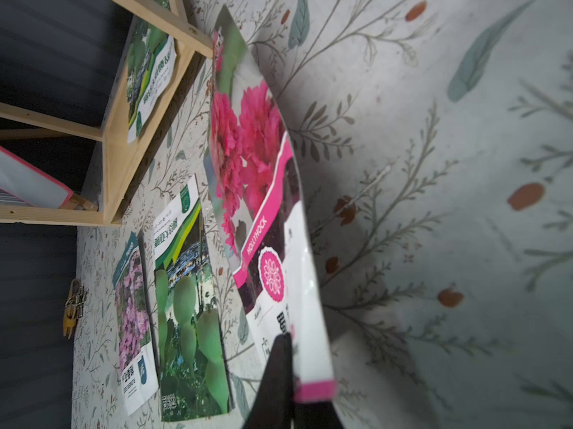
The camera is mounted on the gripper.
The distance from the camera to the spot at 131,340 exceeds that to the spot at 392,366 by 7.9 inches.
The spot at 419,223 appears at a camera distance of 3.5 inches.
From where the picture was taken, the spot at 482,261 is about 2.9 inches away.
